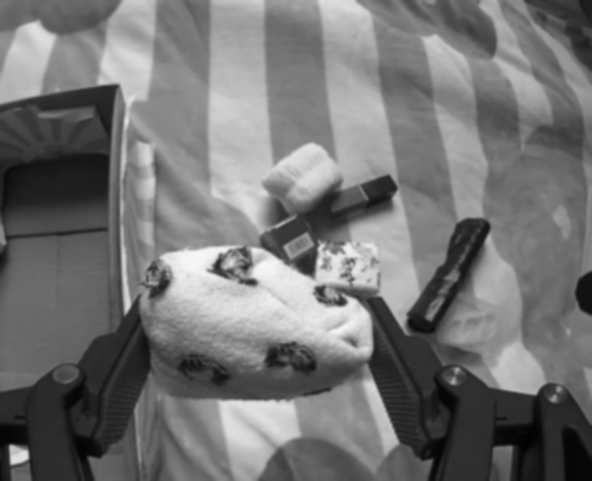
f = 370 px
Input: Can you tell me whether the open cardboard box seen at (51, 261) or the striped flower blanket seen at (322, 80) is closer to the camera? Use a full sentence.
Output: Of the open cardboard box seen at (51, 261) and the striped flower blanket seen at (322, 80), the one in front from the camera's view is the open cardboard box.
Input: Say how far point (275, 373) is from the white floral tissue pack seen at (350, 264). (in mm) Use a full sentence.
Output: In the real scene, point (275, 373) and the white floral tissue pack seen at (350, 264) are separated by 285 mm, point to point.
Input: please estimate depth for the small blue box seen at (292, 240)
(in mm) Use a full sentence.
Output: The estimated depth of the small blue box seen at (292, 240) from the camera is 363 mm.
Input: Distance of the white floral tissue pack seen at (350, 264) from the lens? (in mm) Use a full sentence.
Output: In camera coordinates, the white floral tissue pack seen at (350, 264) has a depth of 375 mm.
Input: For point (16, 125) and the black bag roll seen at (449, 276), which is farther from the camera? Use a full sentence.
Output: Between point (16, 125) and the black bag roll seen at (449, 276), the more distant from the lens is the black bag roll seen at (449, 276).
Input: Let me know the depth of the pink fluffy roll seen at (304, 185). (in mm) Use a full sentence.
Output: The range from the camera to the pink fluffy roll seen at (304, 185) is 372 mm.
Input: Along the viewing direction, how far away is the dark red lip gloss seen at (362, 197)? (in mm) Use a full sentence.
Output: The range from the camera to the dark red lip gloss seen at (362, 197) is 399 mm.
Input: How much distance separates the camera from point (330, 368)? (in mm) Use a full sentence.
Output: The depth at point (330, 368) is 98 mm.
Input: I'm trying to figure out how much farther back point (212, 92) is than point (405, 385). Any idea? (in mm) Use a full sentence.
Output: From the camera, point (212, 92) is more distant than point (405, 385) by 329 mm.
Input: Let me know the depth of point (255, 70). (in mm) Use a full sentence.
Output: The distance from the camera to point (255, 70) is 426 mm.
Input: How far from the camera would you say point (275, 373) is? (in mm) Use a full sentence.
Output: The estimated depth of point (275, 373) from the camera is 96 mm.
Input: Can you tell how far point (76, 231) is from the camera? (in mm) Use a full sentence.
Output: Point (76, 231) sits 336 mm from the camera.
